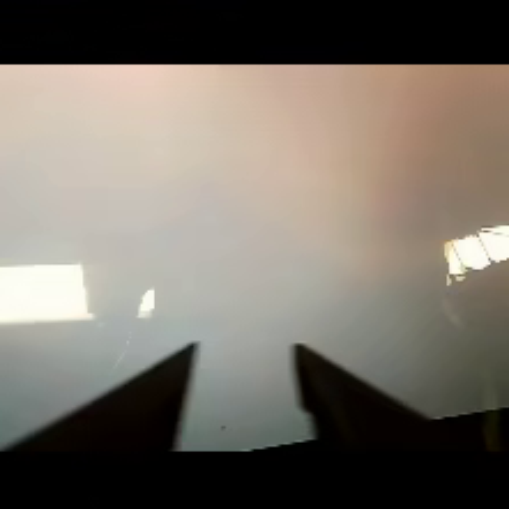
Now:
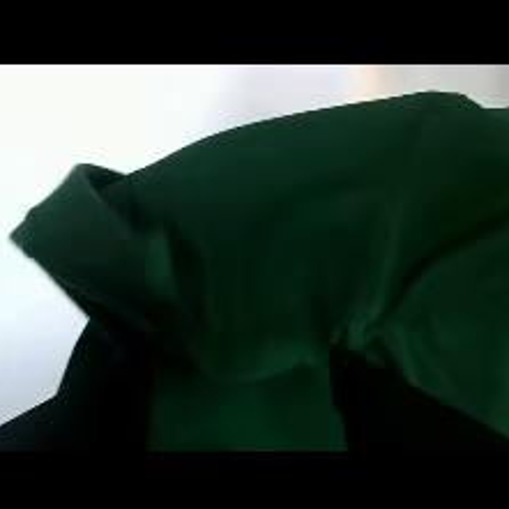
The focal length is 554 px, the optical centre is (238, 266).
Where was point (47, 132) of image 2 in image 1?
out of view
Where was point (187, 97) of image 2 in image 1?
out of view
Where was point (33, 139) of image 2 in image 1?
out of view
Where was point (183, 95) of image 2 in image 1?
out of view
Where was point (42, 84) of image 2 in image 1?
out of view
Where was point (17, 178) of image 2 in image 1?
out of view
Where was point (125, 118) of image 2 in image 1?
out of view
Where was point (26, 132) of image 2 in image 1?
out of view
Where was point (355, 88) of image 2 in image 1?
out of view
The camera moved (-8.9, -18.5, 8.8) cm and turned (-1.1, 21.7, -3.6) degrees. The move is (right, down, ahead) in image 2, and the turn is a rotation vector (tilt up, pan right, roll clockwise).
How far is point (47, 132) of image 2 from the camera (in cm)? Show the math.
Same point in image 1: out of view, so can't triangulate
Estimated depth ≈ 20.7 cm
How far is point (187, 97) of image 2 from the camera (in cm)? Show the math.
Same point in image 1: out of view, so can't triangulate
Estimated depth ≈ 23.5 cm
